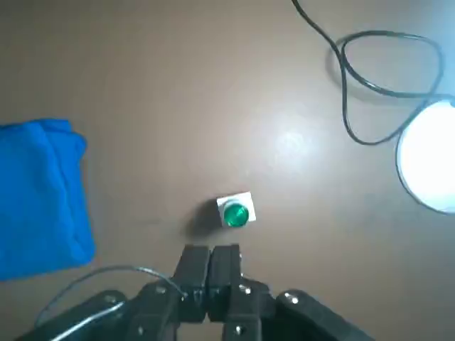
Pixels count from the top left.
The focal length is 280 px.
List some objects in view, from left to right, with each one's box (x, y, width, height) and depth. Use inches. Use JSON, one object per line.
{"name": "blue cloth", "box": [0, 119, 95, 161], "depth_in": 12.2}
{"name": "green push button", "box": [223, 202, 27, 25], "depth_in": 10.1}
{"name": "round white lamp", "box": [396, 101, 59, 113], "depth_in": 12.6}

